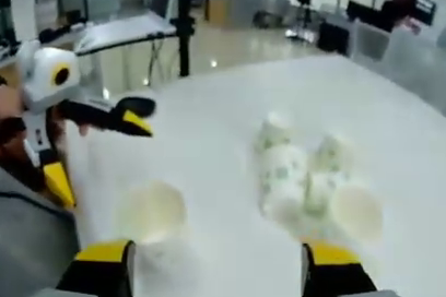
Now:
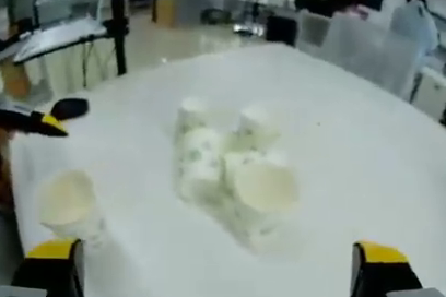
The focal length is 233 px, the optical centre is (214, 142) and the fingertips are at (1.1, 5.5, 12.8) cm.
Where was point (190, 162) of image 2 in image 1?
[277, 179]
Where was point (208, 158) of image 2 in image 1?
[295, 177]
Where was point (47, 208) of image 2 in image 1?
[131, 219]
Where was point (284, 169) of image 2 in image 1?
[370, 195]
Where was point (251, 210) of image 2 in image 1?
[343, 235]
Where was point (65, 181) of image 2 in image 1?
[153, 192]
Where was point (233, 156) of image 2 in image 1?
[318, 176]
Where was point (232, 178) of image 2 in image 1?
[323, 200]
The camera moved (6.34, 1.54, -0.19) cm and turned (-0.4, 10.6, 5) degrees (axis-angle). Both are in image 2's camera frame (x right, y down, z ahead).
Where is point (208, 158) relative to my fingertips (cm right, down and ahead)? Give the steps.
Match in image 1: (295, 177)
Lens distortion: too large to triangulate
Depth by eye ~ 29.4 cm
Right of the camera = (x - centre x) * depth / focal length = (208 - 214) * 29.4 / 233 = -0.8 cm
Down from the camera = (y - centre y) * depth / focal length = (158 - 142) * 29.4 / 233 = 2.0 cm
From the fingertips = (right, down, depth) - fingertips = (-0.8, 2.0, 29.4) - (1.1, 5.5, 12.8) = (-1.9, -3.5, 16.6) cm
If I closed now, would that point be between the fingertips? no
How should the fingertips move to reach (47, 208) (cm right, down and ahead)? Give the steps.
Match in image 1: (131, 219)
Lens distortion: too large to triangulate
Depth by eye ~ 18.2 cm
Right of the camera ~ -16.7 cm
Down from the camera ~ 6.6 cm
From the fingertips = (right, down, depth) - fingertips = (-16.7, 6.6, 18.2) - (1.1, 5.5, 12.8) = (-17.8, 1.1, 5.4) cm
If I closed now, would that point be between the fingertips? no
